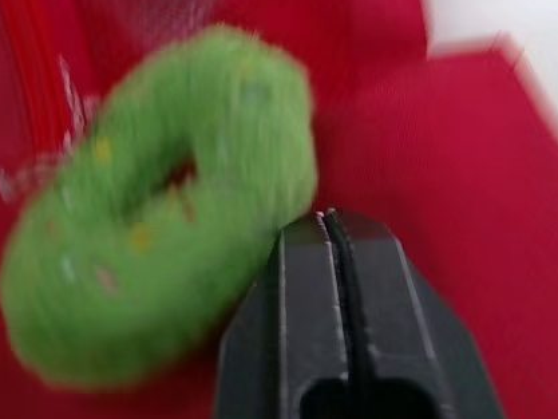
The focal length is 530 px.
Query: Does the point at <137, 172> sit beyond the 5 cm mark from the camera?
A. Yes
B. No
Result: A
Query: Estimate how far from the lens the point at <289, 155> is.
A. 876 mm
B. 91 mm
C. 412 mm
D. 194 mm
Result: B
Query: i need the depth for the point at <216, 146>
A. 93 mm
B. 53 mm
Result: A
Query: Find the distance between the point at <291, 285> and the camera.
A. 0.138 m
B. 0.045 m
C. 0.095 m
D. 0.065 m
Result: D
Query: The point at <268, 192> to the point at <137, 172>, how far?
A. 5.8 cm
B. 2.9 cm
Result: B
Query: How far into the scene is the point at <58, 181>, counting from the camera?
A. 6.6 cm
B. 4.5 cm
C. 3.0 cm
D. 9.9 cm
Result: D
